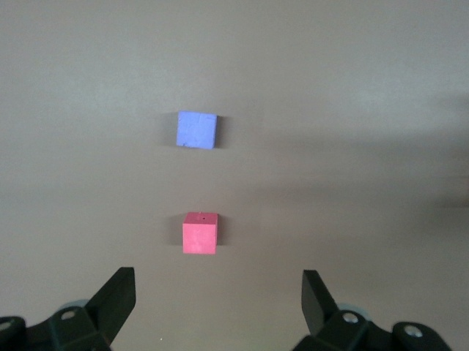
How far from the camera would you say the purple-blue cube at pixel (x=196, y=126) is (cm)? Just the number.

47.5

Quick check: width of the pinkish-red cube at pixel (x=199, y=226) (cm)? Just the number.

6.0

Does a 3 cm opening suffice to grasp the purple-blue cube at pixel (x=196, y=126) across its width? Yes or no?

No

From the pinkish-red cube at pixel (x=199, y=226), how far is the purple-blue cube at pixel (x=196, y=126) (cm)? Just the number.

17.9

